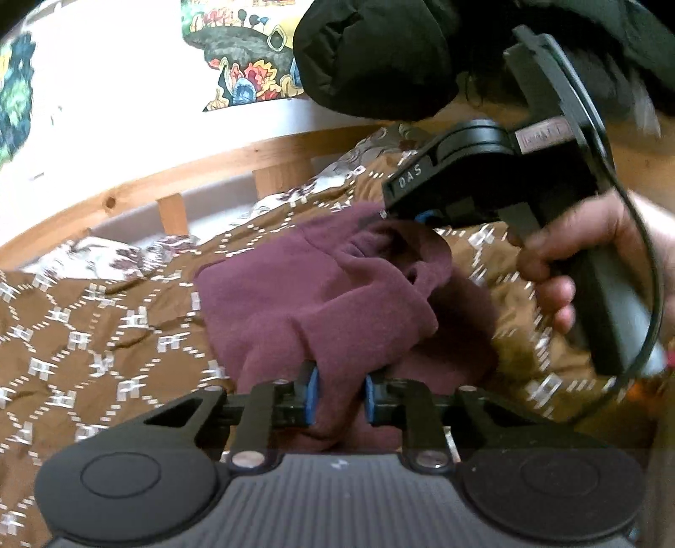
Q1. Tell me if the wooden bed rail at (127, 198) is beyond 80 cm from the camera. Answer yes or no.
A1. No

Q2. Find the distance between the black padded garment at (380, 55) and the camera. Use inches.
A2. Around 12.1 in.

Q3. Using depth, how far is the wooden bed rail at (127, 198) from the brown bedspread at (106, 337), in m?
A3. Somewhere around 0.264 m.

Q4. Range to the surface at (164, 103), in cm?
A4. About 44.1 cm from the camera.

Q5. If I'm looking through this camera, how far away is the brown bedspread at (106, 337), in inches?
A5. 11.7 in or so.

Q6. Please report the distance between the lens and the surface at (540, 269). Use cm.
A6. About 12.9 cm from the camera.

